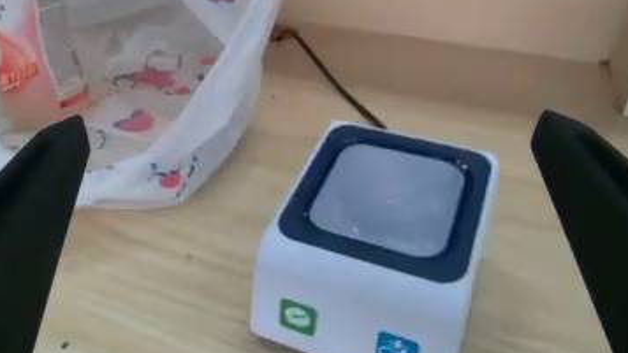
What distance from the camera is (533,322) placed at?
0.317 m

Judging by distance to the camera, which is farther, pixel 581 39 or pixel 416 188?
pixel 581 39

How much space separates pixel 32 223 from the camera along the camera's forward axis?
0.091 metres

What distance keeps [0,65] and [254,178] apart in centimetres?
20.9

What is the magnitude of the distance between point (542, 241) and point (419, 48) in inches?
11.32

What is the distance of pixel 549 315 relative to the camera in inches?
12.64

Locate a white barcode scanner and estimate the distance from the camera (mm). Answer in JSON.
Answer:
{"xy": [380, 262], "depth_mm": 260}

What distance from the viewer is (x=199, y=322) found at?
307 millimetres

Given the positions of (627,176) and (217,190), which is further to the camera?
(217,190)

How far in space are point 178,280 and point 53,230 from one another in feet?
0.778

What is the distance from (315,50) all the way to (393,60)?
0.079 metres

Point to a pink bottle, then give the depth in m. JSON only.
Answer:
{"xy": [27, 7], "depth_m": 0.388}

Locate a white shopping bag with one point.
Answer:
[204,50]

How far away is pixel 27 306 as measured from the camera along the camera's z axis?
0.089 m

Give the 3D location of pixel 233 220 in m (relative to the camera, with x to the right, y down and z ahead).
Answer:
(-0.053, 0.029, 0.372)

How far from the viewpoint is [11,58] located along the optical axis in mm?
407

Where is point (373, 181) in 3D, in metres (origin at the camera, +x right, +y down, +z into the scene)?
(0.030, 0.003, 0.301)

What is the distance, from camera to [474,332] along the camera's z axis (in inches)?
12.20

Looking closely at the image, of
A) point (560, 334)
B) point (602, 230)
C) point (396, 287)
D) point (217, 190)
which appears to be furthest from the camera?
point (217, 190)

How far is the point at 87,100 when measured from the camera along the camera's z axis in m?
0.458
